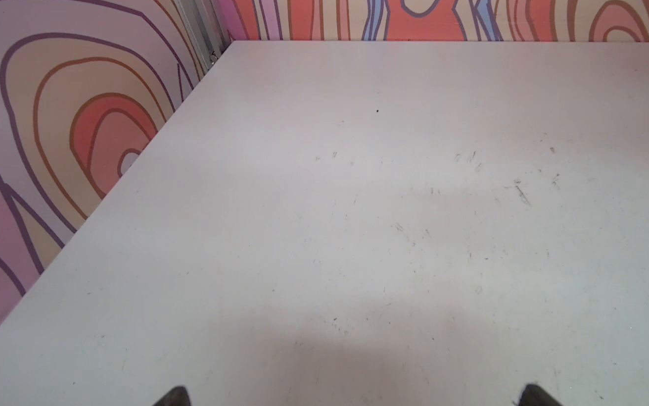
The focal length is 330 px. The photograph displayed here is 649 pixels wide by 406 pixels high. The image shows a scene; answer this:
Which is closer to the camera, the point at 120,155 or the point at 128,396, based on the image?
the point at 128,396

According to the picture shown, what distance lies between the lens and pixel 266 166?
271mm

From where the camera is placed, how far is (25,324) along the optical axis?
8.33 inches

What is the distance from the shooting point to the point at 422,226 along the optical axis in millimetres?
209

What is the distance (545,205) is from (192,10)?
1.430 feet

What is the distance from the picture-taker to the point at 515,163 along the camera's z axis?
0.231m

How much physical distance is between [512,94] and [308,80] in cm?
19.4

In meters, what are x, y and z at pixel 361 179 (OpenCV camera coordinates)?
(0.029, -0.015, 0.245)

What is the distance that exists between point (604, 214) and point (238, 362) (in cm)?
23.2

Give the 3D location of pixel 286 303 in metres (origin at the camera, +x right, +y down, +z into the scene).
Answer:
(-0.021, 0.054, 0.191)

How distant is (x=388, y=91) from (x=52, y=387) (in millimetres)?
304

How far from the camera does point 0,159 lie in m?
0.271

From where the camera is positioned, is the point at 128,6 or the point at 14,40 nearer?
the point at 14,40

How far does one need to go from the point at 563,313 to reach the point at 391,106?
20.1 centimetres

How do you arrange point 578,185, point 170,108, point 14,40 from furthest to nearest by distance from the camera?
1. point 170,108
2. point 14,40
3. point 578,185

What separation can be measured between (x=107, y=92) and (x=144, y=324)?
0.246m

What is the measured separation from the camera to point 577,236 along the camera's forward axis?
18.6cm

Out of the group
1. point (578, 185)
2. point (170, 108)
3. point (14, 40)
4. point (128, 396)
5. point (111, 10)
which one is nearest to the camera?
point (128, 396)

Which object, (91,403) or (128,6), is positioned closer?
(91,403)

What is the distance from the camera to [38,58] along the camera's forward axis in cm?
29.1

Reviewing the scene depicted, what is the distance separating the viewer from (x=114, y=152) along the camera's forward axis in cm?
35.9

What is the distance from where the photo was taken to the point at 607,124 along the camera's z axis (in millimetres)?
243

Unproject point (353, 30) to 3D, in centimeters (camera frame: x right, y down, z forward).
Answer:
(3.9, -19.9, 41.9)
